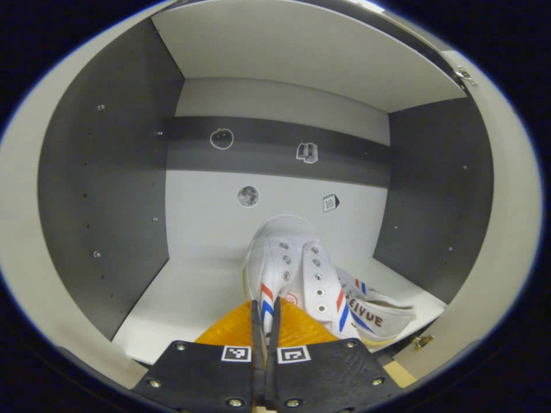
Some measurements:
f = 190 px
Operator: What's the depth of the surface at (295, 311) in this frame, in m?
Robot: 0.101
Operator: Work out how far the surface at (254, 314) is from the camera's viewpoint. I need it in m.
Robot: 0.097
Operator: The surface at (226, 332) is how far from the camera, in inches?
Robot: 3.0
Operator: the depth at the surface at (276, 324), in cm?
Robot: 8.5
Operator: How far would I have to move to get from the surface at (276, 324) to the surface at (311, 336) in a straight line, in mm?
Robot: 22
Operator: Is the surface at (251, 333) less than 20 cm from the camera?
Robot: Yes.
